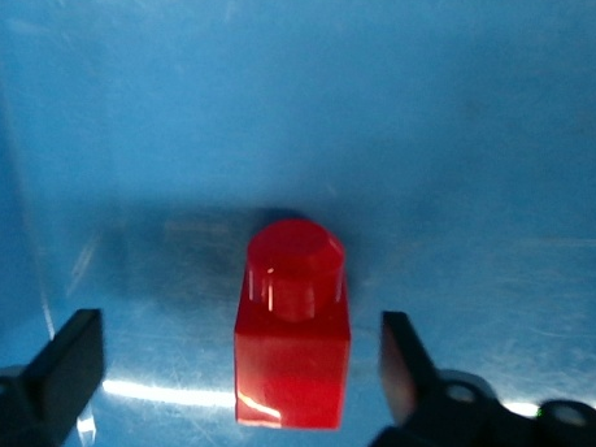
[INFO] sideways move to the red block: right by 1.6 cm
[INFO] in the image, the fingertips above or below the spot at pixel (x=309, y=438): above
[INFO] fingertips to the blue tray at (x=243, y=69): right by 0.3 cm, up by 8.7 cm, back by 2.3 cm
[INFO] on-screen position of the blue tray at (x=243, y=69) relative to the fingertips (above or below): above
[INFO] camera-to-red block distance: 13.5 cm
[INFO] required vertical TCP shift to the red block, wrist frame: up by 1.4 cm
